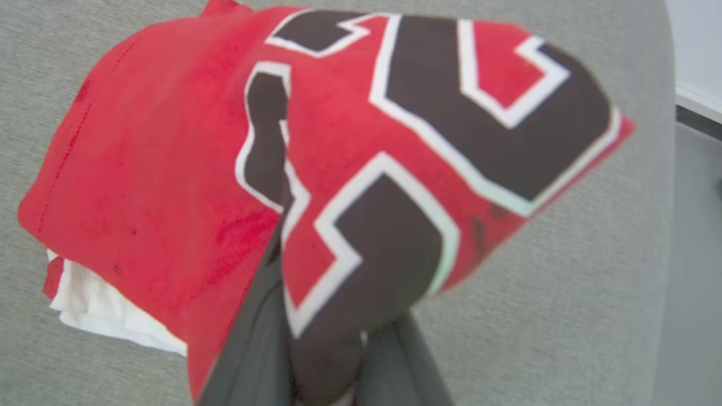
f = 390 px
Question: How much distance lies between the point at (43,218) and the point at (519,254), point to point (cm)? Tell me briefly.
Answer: About 25.2cm, straight-line.

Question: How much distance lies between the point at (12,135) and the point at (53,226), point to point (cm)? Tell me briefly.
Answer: About 8.3cm, straight-line.

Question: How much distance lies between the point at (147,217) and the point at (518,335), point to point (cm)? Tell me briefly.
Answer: About 21.5cm, straight-line.

